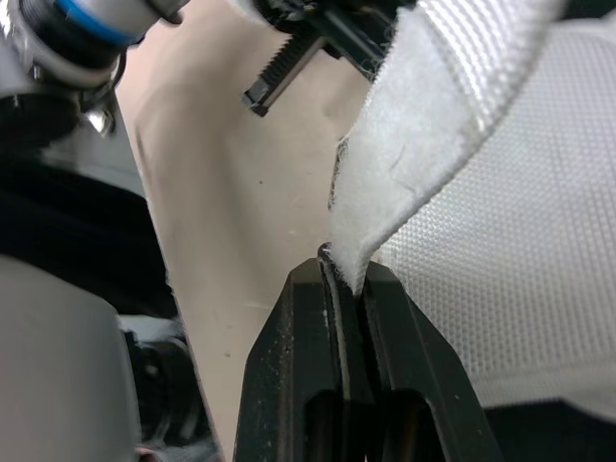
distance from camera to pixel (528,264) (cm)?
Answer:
It's roughly 10.3 cm from the lens.
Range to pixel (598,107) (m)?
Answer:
Roughly 0.111 m.
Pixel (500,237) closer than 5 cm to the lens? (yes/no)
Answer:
No
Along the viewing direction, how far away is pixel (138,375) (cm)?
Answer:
Close to 29.0 cm.
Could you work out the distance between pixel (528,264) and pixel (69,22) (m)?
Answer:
About 0.244 m, straight-line.
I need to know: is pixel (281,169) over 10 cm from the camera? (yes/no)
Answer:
Yes
